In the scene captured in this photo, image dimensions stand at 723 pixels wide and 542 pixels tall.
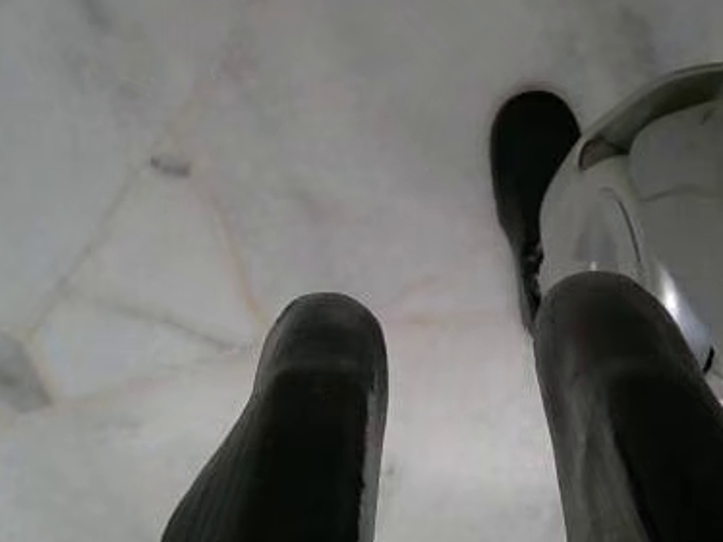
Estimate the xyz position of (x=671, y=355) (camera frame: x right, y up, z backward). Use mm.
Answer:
(32, -9, -77)

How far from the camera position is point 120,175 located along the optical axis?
0.616 meters

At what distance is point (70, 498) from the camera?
675 millimetres

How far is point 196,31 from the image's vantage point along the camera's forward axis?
58.6 centimetres

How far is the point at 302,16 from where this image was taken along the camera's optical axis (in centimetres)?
57.4

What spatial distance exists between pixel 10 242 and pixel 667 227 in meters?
0.562

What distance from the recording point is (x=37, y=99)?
612 millimetres

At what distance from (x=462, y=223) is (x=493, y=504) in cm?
23.2

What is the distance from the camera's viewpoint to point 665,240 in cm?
21.8

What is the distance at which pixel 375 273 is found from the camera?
60.5 cm

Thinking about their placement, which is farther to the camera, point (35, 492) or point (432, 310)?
point (35, 492)

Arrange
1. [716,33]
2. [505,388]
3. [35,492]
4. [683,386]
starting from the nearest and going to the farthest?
1. [683,386]
2. [716,33]
3. [505,388]
4. [35,492]

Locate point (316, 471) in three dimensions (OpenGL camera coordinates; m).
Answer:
(-0.004, -0.017, -0.065)

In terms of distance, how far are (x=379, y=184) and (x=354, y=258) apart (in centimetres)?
6.0

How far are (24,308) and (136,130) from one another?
0.583 ft

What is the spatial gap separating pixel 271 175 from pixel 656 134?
15.86 inches

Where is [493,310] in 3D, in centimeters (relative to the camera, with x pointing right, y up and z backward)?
(10.3, -3.1, -59.9)

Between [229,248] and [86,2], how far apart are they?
0.688ft

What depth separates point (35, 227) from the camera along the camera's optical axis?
634mm

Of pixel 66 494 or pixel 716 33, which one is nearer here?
pixel 716 33

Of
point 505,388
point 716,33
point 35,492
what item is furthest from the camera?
point 35,492

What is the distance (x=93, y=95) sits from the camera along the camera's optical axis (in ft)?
1.988

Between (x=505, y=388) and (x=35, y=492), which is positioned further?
(x=35, y=492)
